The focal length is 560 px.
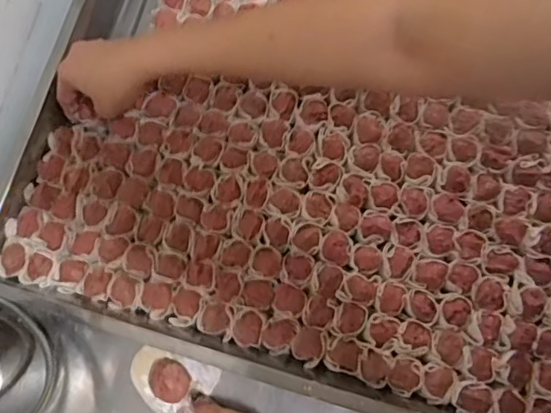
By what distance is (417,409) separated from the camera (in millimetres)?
466

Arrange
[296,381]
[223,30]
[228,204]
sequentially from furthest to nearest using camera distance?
[228,204]
[296,381]
[223,30]

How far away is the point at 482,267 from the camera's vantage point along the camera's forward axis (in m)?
0.49

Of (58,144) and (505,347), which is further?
(58,144)

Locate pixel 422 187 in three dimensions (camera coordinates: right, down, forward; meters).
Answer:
(0.136, -0.018, 0.511)

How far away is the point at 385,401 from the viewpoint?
1.534 feet

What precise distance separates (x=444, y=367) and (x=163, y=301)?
25.4 cm

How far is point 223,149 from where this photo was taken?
542 millimetres

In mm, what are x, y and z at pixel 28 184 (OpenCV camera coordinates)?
(-235, -22, 551)

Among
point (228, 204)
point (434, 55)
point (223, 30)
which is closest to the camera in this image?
point (434, 55)

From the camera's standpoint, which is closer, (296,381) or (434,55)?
(434,55)

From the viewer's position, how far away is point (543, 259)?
0.49 meters

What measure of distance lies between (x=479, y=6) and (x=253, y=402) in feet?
1.27

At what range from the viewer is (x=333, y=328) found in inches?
19.53

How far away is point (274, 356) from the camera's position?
502 millimetres

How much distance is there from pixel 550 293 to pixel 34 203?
47.6 cm

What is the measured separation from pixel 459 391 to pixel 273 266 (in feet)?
0.63

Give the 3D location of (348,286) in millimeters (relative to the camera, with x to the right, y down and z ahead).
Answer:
(66, 72, 501)

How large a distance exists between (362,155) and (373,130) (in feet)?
0.09

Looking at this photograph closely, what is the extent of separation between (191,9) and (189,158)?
0.15m

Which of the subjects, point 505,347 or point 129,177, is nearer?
point 505,347

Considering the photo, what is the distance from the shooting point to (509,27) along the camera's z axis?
27.8cm

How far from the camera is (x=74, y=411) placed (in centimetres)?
53.2
